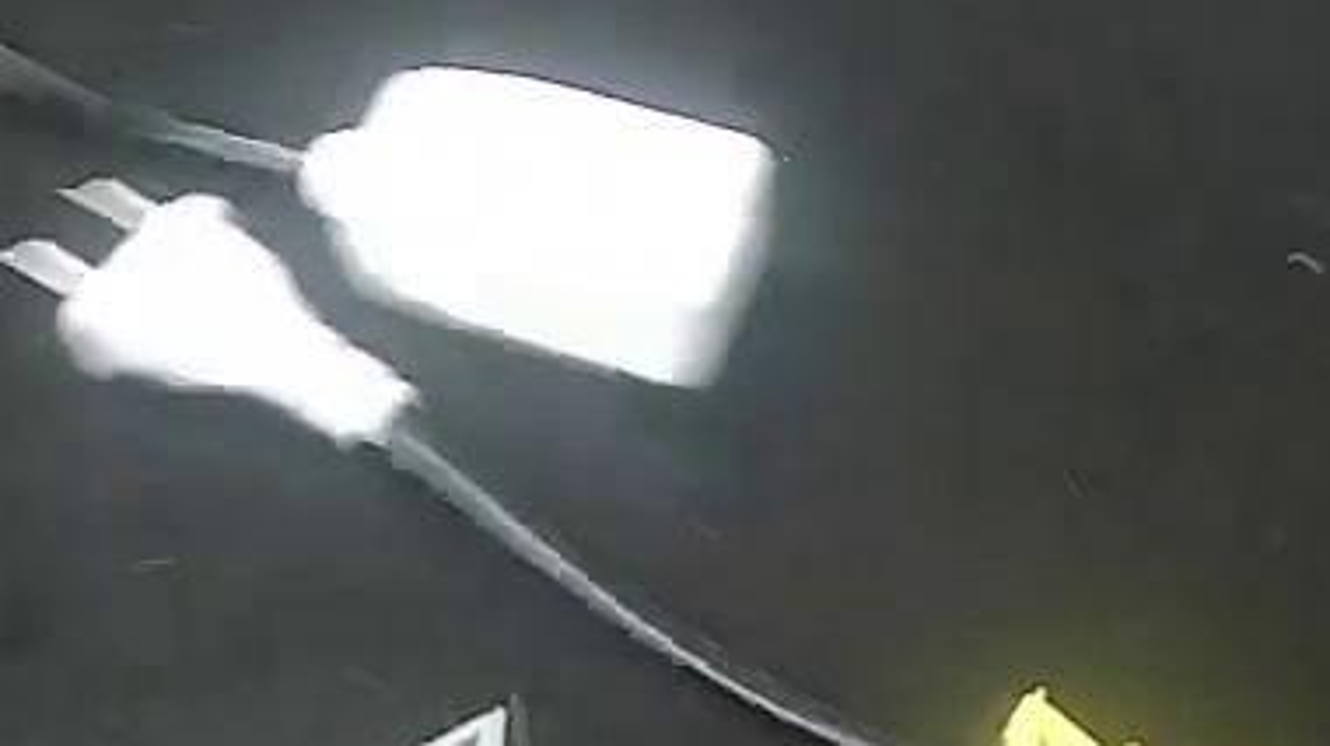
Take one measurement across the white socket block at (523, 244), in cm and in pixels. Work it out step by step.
Real span ≈ 3.5 cm
Opposite edges: (500, 332), (566, 89)
Apparent span = sqrt((566 - 500)^2 + (332 - 89)^2) = 252 px
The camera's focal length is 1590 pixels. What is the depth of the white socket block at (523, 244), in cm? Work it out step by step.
Depth = focal length * real span / apparent span = 1590 * 3.5 / 252 = 22.1 cm
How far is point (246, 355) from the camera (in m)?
0.207
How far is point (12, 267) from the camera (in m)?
0.221
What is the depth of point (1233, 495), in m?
0.214
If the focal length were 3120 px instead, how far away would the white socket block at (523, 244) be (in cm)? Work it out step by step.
Depth = focal length * real span / apparent span = 3120 * 3.5 / 252 = 43.3 cm
